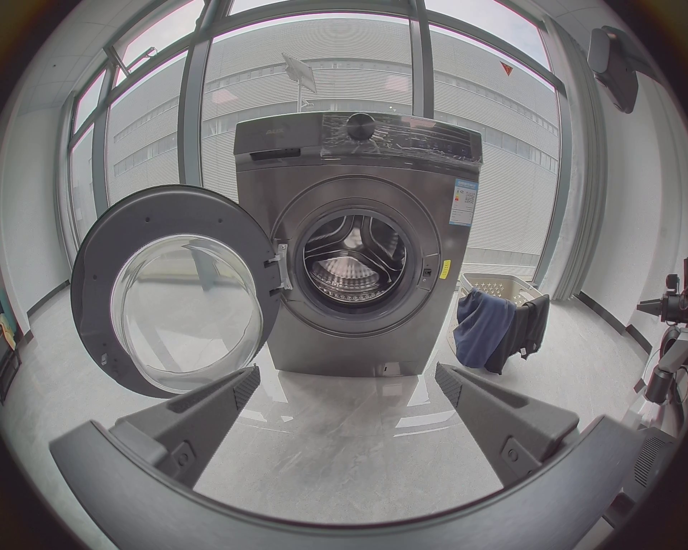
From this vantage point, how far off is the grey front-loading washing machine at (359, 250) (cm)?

I'd say 75.7 cm.

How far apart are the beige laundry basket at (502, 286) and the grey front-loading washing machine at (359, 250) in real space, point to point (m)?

That's roughly 0.775 m.

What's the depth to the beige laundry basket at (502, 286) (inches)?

I'd estimate 30.7 in.

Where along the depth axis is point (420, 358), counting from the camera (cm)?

The camera is 61.6 cm from point (420, 358).

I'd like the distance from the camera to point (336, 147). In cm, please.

That's 34.4 cm.

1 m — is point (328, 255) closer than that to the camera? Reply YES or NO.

YES.

